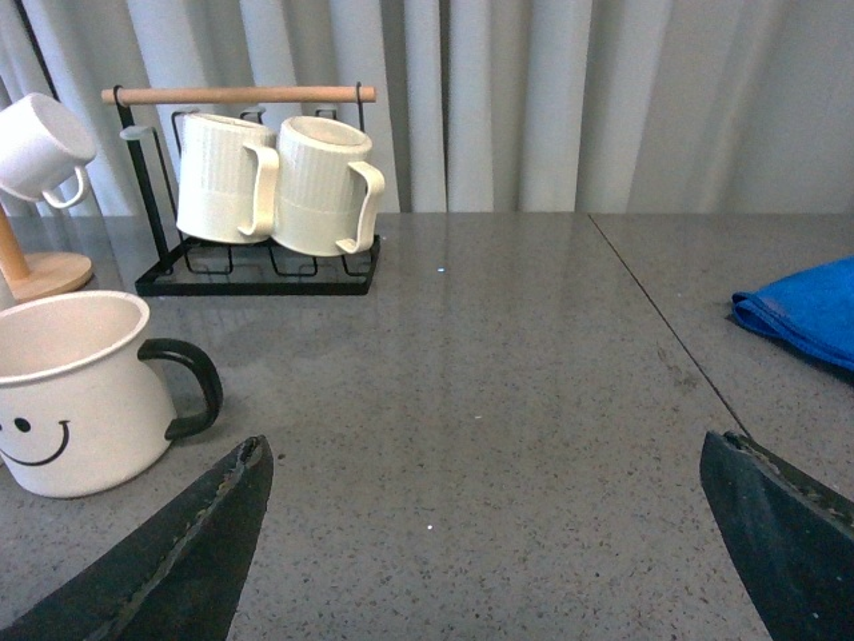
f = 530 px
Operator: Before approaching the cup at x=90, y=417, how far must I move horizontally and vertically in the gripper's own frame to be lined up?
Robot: left by 18.1 cm / down by 10.5 cm
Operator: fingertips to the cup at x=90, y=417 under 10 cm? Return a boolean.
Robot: false
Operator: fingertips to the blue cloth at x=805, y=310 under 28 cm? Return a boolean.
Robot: false
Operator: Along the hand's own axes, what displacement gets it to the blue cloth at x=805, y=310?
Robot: right by 29.6 cm / down by 13.2 cm / forward by 30.0 cm
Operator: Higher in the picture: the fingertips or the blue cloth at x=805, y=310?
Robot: the blue cloth at x=805, y=310
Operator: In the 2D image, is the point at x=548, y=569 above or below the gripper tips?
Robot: below
